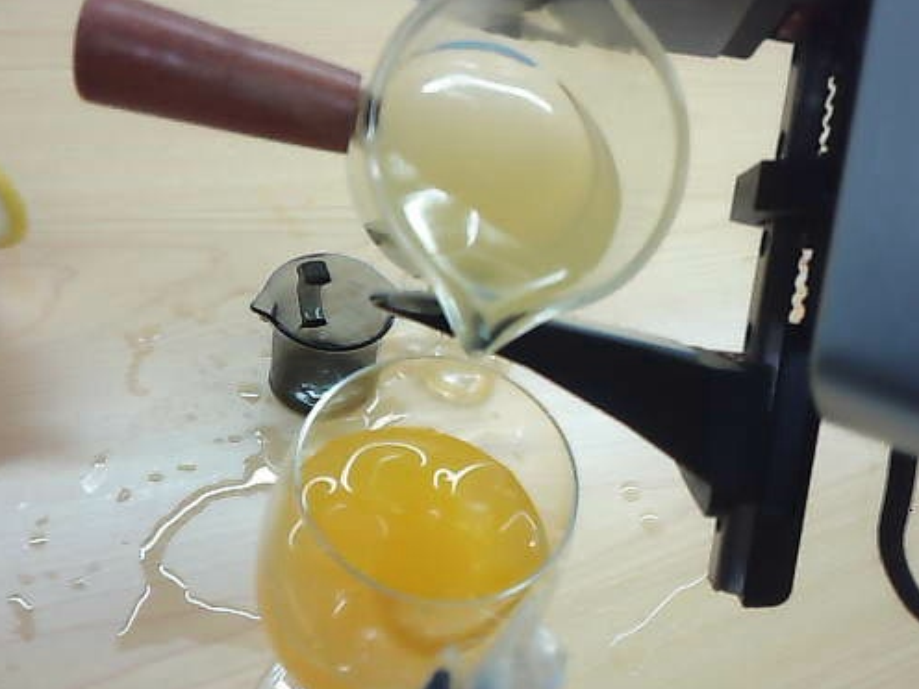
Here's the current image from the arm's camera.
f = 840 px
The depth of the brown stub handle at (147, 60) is 0.138 m.
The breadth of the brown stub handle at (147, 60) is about 0.016 m.
